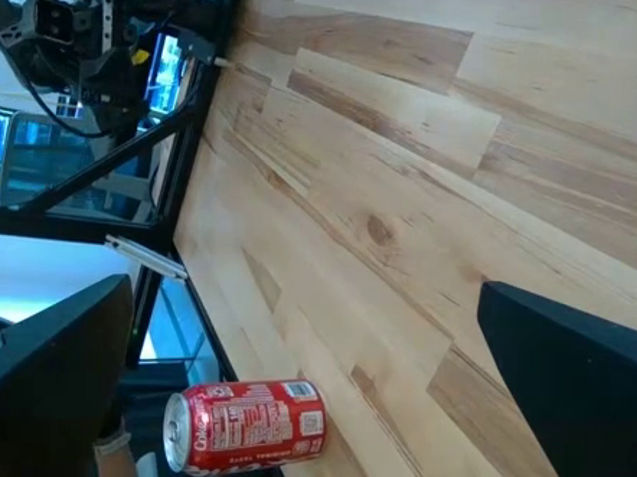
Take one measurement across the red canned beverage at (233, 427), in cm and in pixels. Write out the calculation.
Actual size: about 12.9 cm
Edge pixels: (165, 432), (324, 421)
Apparent size = sqrt((324 - 165)^2 + (432 - 421)^2) = 159 px
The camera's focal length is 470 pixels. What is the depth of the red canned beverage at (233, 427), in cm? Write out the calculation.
Distance from the camera = focal length * actual size / apparent size = 470 * 12.9 / 159 = 38.1 cm
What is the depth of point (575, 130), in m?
0.244
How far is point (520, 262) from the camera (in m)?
0.261
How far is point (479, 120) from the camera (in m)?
0.297
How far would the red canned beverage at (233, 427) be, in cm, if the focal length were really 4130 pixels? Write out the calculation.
Distance from the camera = focal length * actual size / apparent size = 4130 * 12.9 / 159 = 335.1 cm
